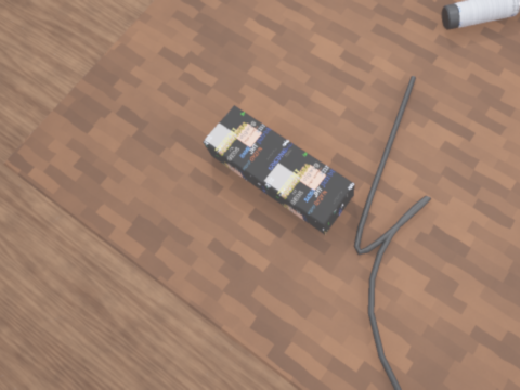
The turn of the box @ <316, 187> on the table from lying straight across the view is 38 deg.
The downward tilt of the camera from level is 69 deg.
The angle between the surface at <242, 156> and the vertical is 90 deg.
